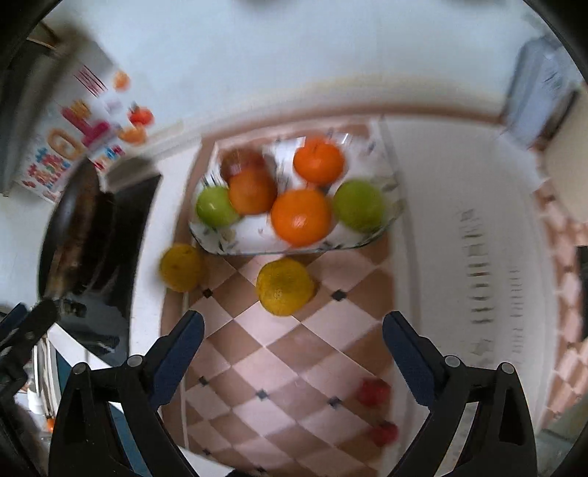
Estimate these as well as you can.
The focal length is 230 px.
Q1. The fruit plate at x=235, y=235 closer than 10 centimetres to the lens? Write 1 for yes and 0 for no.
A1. 0

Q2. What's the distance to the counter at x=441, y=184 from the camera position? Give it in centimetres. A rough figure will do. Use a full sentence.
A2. From where the picture was taken, the counter at x=441, y=184 is about 24 centimetres away.

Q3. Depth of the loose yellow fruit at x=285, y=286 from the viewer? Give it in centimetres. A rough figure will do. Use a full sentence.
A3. The distance between the lens and the loose yellow fruit at x=285, y=286 is 20 centimetres.

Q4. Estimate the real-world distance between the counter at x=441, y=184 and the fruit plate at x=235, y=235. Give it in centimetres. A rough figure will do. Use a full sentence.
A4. A straight line from the counter at x=441, y=184 to the fruit plate at x=235, y=235 would be 28 centimetres long.

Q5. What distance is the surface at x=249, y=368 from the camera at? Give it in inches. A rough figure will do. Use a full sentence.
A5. The surface at x=249, y=368 has a depth from the camera of 9 inches.

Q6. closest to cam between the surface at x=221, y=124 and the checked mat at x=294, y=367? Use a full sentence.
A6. Between the checked mat at x=294, y=367 and the surface at x=221, y=124, the nearer to the camera turns out to be the checked mat at x=294, y=367.

